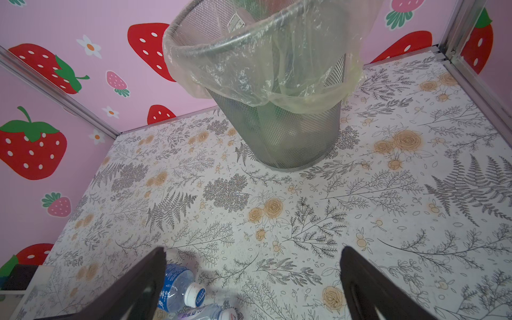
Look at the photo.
Input: what's the forward distance to the blue-labelled bottle at [182, 292] from the fingertips along the tool axis
Measure in centimetres.
Output: 11.4 centimetres
Input: Robot, is the blue label at [173, 271] under 19 centimetres from your finger tips? Return a boolean.
Output: false
Input: Shift needed to aim at the blue-labelled bottle at [182, 292], excluding any forward motion? Measure in centimetres.
Output: left by 12.3 centimetres, down by 24.3 centimetres
